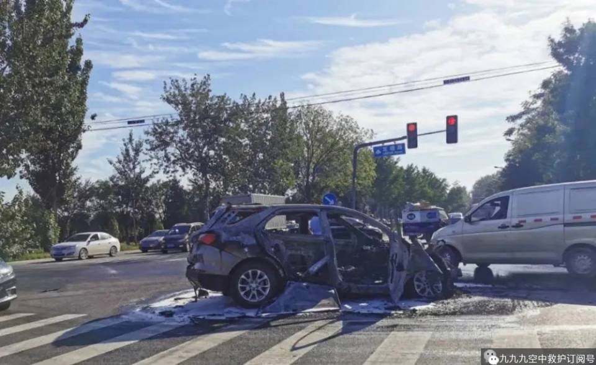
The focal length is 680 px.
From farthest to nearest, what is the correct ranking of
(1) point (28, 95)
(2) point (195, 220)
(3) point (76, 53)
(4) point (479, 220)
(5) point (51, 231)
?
1. (2) point (195, 220)
2. (5) point (51, 231)
3. (3) point (76, 53)
4. (1) point (28, 95)
5. (4) point (479, 220)

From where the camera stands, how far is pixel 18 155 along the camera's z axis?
3042cm

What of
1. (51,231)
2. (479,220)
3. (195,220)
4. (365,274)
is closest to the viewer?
(365,274)

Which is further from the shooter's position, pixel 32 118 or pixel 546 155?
pixel 546 155

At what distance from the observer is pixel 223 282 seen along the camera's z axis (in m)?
10.5

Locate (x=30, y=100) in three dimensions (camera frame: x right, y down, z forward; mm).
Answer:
(-11506, -3533, 29031)

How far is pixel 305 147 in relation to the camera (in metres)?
55.2

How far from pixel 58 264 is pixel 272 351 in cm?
2225

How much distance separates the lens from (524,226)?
1410cm

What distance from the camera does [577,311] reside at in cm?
948

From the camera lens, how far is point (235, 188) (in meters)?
51.0

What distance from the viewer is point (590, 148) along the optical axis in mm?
31203

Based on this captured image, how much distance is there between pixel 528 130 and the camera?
190 feet

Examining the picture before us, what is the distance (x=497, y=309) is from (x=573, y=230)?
4597 millimetres

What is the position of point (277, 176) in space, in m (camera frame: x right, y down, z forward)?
(-1.61, -0.46, 52.41)

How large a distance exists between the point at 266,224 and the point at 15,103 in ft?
71.3

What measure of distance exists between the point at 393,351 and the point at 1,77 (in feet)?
82.4

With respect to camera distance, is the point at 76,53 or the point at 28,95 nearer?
the point at 28,95

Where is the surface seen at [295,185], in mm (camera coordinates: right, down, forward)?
(-233, 285, 56406)

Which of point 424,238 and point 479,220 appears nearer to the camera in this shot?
point 479,220

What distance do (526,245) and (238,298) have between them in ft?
22.3

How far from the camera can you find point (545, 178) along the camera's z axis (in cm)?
4491

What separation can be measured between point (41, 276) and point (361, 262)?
38.9 ft
